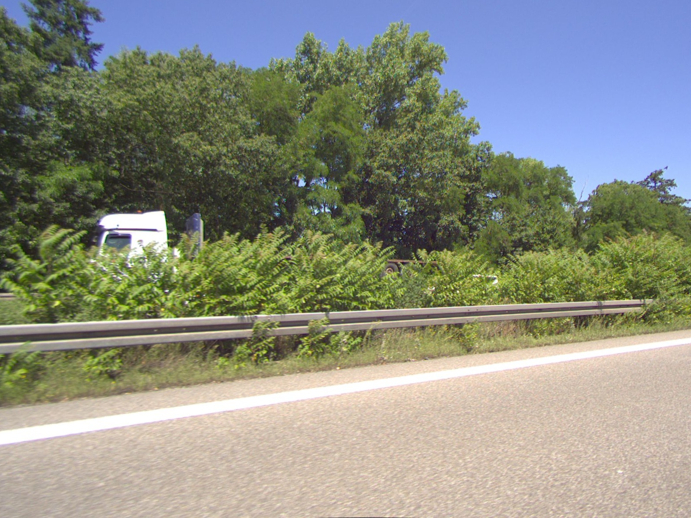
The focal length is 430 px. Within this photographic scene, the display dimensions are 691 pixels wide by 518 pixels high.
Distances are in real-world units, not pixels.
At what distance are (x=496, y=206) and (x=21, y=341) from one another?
5048 cm

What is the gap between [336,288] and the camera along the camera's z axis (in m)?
6.52

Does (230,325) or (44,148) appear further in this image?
(44,148)

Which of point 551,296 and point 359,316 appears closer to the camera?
point 359,316

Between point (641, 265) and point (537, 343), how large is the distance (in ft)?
18.9

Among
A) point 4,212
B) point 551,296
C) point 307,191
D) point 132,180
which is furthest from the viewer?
point 307,191

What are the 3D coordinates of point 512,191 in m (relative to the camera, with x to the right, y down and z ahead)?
(21.85, -8.49, 54.45)

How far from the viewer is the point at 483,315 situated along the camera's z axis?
26.4 ft

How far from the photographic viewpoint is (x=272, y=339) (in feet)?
20.2

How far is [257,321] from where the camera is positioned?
5888 mm

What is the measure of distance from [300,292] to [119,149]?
1061 inches

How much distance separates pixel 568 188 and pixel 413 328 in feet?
183

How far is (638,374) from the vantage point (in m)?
5.66

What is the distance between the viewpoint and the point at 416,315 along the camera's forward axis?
7.37m

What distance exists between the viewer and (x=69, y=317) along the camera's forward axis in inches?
229

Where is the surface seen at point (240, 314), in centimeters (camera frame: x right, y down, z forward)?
(-142, 73, 590)

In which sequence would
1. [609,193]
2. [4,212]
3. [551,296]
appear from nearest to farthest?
[551,296] → [4,212] → [609,193]

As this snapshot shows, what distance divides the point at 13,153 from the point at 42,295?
2763cm

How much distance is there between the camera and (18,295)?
5537 millimetres

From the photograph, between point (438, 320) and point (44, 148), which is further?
point (44, 148)

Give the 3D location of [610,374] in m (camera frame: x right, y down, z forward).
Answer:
(3.67, 1.55, 5.68)

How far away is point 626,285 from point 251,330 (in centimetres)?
973

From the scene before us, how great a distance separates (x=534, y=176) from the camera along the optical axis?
2230 inches
